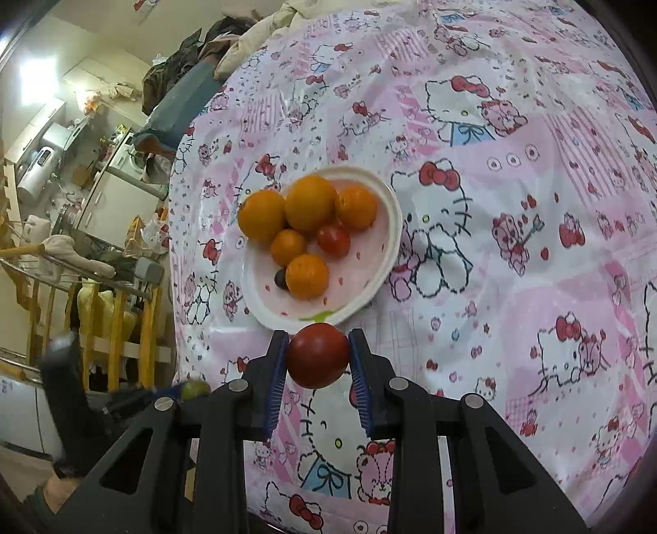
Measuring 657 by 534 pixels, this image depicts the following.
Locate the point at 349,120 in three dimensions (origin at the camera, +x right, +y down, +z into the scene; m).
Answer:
(0.040, -0.202, 0.289)

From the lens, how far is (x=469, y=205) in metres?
0.184

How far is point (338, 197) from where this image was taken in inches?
9.71

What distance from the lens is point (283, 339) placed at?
110 millimetres

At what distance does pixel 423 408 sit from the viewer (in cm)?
6.3

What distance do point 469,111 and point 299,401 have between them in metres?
0.364

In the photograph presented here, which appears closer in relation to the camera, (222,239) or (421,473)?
(421,473)

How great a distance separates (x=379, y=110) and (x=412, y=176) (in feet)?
0.448

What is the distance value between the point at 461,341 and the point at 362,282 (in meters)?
0.104

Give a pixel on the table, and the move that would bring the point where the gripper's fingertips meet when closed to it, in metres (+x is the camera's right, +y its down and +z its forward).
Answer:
(287, 68), offset (-0.070, -0.490, 0.293)

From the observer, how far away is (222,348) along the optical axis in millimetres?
303

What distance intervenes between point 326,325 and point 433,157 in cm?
20.8

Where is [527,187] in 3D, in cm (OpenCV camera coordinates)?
(18.2, -7.5, 15.4)

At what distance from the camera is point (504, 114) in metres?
0.173

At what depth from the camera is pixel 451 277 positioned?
0.602 feet

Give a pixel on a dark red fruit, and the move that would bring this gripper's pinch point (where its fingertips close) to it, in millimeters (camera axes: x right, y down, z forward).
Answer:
(318, 355), offset (-1, -2, -25)

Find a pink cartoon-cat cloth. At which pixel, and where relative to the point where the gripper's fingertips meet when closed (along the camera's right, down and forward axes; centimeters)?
[514, 205], offset (16.5, -9.4, 3.3)

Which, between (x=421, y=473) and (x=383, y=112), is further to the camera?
(x=383, y=112)

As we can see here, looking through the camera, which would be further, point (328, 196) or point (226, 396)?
point (328, 196)

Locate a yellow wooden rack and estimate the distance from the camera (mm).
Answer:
(118, 311), 1223 mm

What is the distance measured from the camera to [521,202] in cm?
15.8
